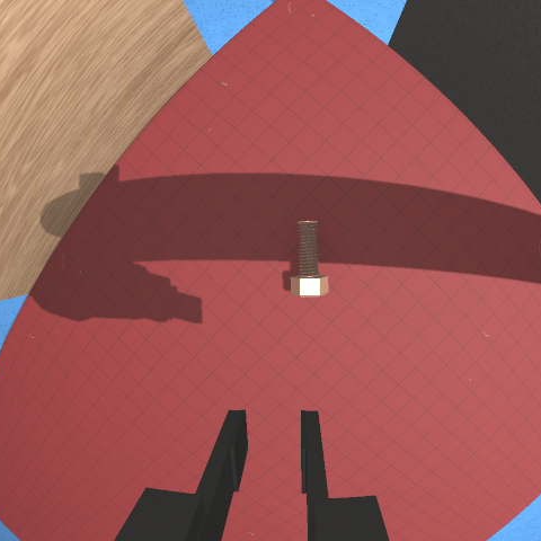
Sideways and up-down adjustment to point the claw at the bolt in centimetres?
right by 1.9, then up by 5.6
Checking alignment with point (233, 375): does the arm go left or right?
left
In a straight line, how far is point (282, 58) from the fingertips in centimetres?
28.0
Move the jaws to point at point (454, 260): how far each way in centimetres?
right by 14.3, then up by 6.3
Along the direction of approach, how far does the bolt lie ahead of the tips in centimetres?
13.4
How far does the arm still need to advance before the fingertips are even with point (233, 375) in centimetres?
15.5
